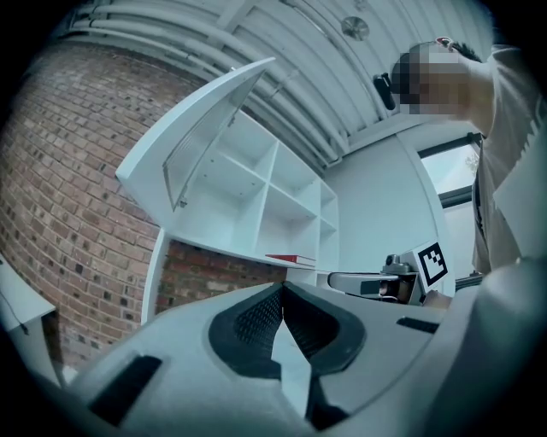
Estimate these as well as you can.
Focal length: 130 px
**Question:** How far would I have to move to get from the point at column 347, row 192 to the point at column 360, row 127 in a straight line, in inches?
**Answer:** 34.7 in

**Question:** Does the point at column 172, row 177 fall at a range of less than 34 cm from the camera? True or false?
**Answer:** True

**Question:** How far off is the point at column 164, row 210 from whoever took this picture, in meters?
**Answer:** 0.188 m

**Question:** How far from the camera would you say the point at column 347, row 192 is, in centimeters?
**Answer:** 132.5 cm

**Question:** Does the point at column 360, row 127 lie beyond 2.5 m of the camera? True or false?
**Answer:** False

